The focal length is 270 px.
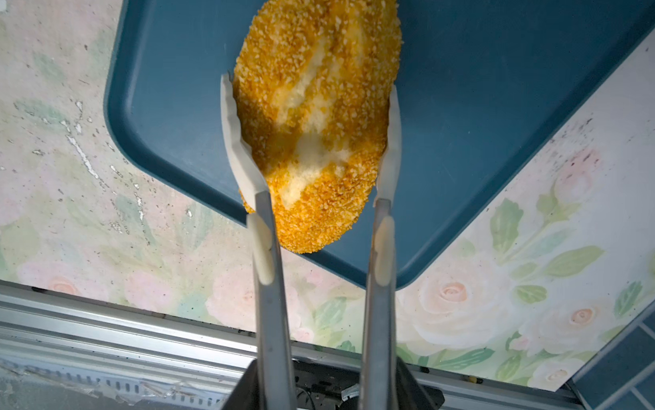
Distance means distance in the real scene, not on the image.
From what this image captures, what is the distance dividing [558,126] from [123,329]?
427 millimetres

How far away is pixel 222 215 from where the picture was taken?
0.227m

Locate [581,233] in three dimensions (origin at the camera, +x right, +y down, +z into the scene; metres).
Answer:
(0.226, 0.024, 0.243)

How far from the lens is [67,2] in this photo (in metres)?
0.166

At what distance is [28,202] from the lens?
0.218m

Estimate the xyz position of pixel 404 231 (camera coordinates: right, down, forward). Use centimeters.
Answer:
(6.7, 2.2, 23.5)

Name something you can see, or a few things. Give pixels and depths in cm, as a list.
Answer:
- seeded oval loaf (319, 103): 12.4 cm
- blue tray (514, 90): 18.9 cm

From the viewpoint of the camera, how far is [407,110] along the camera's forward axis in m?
0.192

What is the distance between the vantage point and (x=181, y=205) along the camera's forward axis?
22.2 cm

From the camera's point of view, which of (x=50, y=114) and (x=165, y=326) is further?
(x=165, y=326)

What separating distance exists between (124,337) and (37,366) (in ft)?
0.393

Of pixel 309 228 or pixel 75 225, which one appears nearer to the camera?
pixel 309 228

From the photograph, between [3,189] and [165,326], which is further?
[165,326]

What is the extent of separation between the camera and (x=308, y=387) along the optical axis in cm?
32.0

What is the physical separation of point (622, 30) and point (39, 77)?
37.6cm

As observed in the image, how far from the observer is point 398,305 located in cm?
27.4

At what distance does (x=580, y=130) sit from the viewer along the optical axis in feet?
0.678

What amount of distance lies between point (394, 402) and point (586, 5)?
0.767 feet
